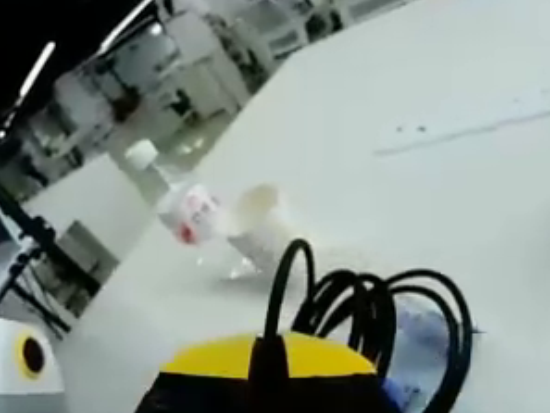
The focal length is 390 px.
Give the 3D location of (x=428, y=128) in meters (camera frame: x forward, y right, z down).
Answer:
(0.419, 0.177, -0.086)

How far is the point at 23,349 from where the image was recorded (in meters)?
0.183

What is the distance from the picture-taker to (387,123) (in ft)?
1.583

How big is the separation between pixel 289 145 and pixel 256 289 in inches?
11.36

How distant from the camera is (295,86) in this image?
83.9cm

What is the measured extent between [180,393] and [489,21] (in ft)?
2.145

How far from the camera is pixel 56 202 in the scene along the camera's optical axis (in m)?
1.885

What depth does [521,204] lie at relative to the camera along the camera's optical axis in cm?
26.7

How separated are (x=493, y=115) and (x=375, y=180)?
0.487ft

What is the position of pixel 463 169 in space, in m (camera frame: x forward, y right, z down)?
(0.338, 0.178, -0.031)

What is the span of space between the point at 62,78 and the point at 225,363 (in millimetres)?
5584

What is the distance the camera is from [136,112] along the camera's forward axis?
15.773 ft

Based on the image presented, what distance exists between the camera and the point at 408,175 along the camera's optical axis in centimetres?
38.4

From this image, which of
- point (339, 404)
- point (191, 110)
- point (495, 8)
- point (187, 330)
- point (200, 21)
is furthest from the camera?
point (191, 110)

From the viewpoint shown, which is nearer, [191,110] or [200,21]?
[200,21]

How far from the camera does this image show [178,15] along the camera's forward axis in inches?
125.21

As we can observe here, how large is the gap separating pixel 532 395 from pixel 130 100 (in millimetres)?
5278

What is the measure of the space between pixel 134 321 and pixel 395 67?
0.555 meters

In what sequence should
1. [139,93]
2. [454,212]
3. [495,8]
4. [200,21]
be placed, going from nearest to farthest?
[454,212] → [495,8] → [200,21] → [139,93]

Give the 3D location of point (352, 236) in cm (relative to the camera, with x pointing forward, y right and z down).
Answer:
(37.1, 7.5, 2.9)

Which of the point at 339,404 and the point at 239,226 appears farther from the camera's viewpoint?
the point at 239,226

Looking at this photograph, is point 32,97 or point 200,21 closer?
point 200,21

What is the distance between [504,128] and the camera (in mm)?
336
